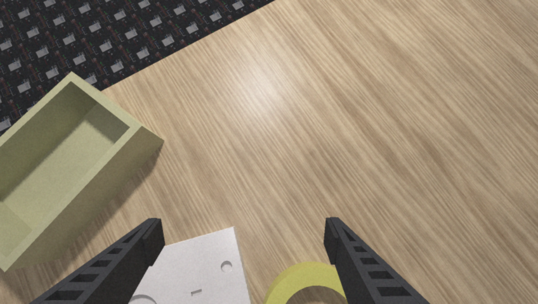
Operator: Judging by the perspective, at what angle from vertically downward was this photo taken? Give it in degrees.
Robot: ~14°
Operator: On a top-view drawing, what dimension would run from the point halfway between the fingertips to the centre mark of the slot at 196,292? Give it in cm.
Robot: ~9.1 centimetres
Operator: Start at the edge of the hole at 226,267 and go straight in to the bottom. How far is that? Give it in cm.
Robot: ~0.5 centimetres
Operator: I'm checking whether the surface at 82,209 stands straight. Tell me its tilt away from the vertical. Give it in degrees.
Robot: ~0°
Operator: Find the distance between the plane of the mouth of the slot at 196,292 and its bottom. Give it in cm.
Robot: ~0.4 centimetres
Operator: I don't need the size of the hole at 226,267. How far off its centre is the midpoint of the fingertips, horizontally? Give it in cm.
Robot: ~5.5 centimetres
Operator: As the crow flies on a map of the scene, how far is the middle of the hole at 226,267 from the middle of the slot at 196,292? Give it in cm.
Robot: ~3.7 centimetres
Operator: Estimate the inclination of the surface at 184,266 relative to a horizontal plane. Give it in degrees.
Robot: ~0°
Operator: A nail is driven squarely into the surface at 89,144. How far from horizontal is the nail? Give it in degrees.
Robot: ~90°
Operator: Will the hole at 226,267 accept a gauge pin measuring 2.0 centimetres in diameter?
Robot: nope
